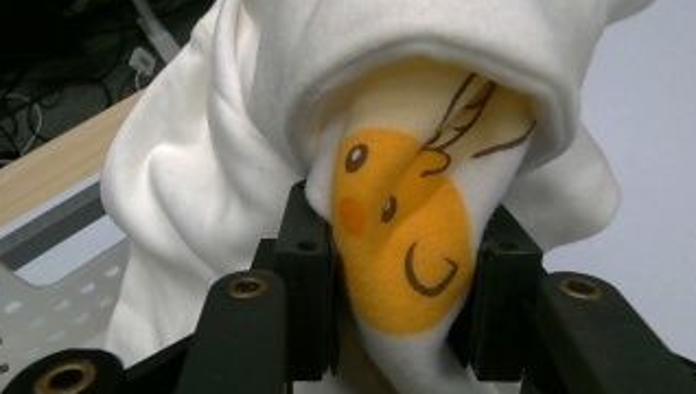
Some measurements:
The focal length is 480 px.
1. In the actual world, the white garment at pixel <403, 66> is how far from point <530, 138>? Use a full sentence. Write "skip" for anything that's not in the picture.
The distance separating the white garment at pixel <403, 66> and point <530, 138> is roughly 1.0 inches.
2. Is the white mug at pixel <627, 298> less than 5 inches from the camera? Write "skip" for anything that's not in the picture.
skip
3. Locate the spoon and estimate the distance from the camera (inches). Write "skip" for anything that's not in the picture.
skip
4. please estimate depth for point <97, 7>
Tell me briefly.
The camera sees point <97, 7> at a depth of 72.4 inches.
